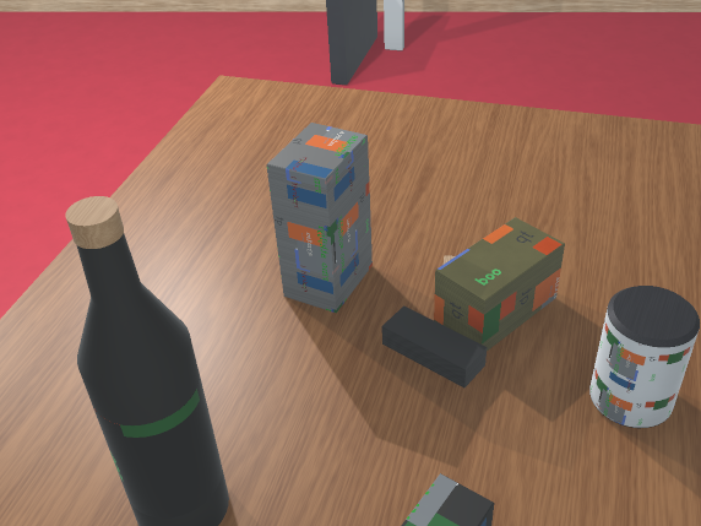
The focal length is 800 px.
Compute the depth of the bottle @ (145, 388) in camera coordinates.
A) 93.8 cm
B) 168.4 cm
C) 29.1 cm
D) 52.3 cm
D)
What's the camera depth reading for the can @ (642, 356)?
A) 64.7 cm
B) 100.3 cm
A)
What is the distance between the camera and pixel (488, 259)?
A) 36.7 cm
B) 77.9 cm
B)
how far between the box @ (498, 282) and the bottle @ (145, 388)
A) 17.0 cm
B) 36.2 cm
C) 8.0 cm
B)
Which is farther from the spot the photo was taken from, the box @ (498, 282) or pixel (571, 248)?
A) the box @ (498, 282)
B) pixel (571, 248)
B)
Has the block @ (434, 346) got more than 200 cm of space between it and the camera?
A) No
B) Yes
A)
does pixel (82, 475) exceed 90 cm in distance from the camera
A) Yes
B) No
B)
